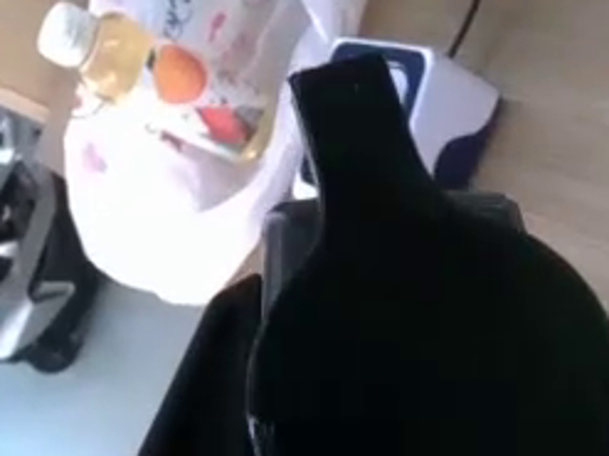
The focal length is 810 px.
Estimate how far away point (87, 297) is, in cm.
220.9
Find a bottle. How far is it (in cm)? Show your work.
Pixel: (141, 70)
Edge pixels: (141, 110), (175, 44)
Size in the image = sqrt((175 - 141)**2 + (110 - 44)**2) = 74 px
True size ~ 5.1 cm
Depth = focal length * true size / size in the image = 810 * 5.1 / 74 = 55.8 cm
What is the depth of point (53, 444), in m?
2.28
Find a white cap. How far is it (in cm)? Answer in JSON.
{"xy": [65, 40], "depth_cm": 53.3}
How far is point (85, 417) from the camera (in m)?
2.19
